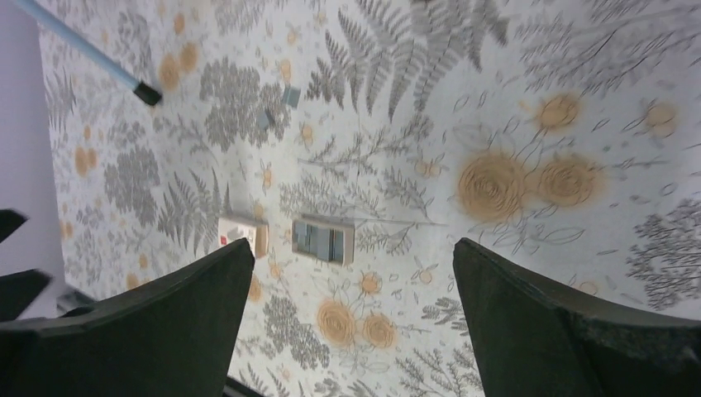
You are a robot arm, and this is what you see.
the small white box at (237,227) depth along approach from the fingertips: 11.7 cm
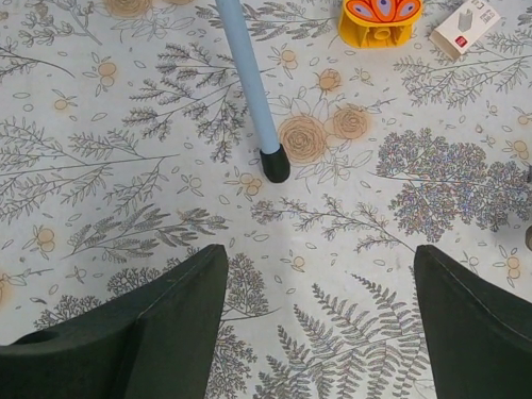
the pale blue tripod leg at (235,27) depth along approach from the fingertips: 16.0 cm
